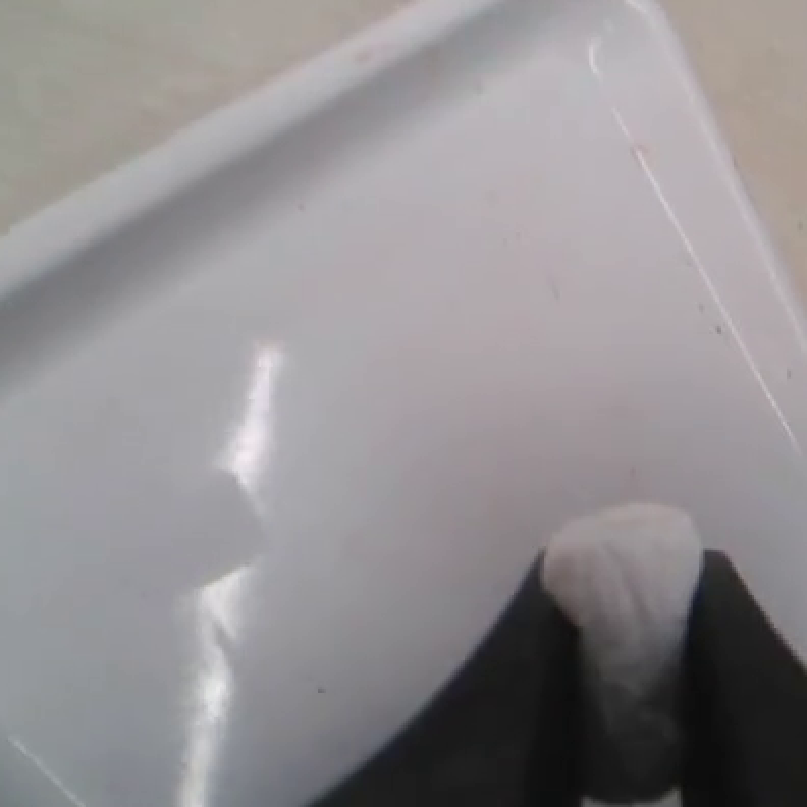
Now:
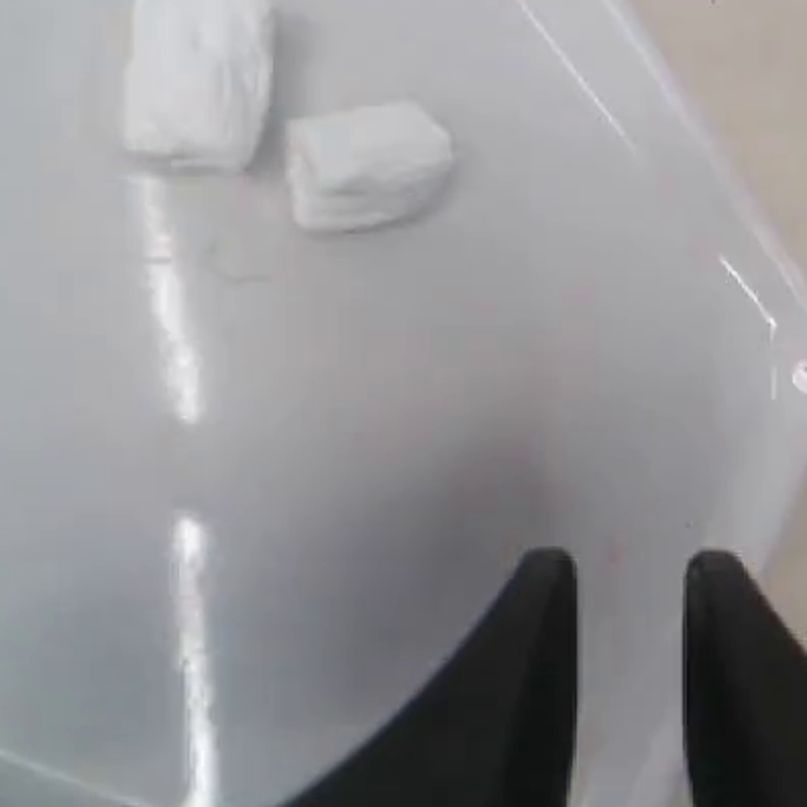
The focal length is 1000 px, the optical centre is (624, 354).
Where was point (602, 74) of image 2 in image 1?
out of view
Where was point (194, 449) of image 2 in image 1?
hidden
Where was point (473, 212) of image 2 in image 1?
hidden
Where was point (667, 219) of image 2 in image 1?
out of view
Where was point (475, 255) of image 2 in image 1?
hidden
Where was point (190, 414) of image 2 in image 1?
hidden
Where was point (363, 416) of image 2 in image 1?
hidden
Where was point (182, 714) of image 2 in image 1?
out of view
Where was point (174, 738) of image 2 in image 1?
out of view
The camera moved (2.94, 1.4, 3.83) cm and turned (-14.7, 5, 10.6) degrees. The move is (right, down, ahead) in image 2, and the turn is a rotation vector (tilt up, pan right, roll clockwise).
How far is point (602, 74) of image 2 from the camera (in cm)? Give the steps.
In image 1: out of view, so can't triangulate
Estimated depth ≈ 22.0 cm
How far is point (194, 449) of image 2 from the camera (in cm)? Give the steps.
In image 1: hidden, so can't triangulate
Estimated depth ≈ 15.8 cm
